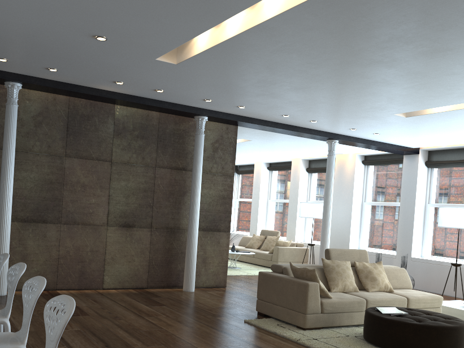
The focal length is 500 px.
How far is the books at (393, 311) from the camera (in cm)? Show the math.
Edges: (375, 307), (408, 314)
True span ≈ 37.3 cm
Span in pixels = √((408 − 375)² + (314 − 307)²) = 34 px
Distance from the camera = focal length × true span ÷ span in pixels = 500 × 37.3 ÷ 34 = 548.5 cm
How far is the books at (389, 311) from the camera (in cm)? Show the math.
Edges: (380, 312), (406, 312)
True span ≈ 29.3 cm
Span in pixels = 406 − 380 = 26 px
Distance from the camera = focal length × true span ÷ span in pixels = 500 × 29.3 ÷ 26 = 563.5 cm
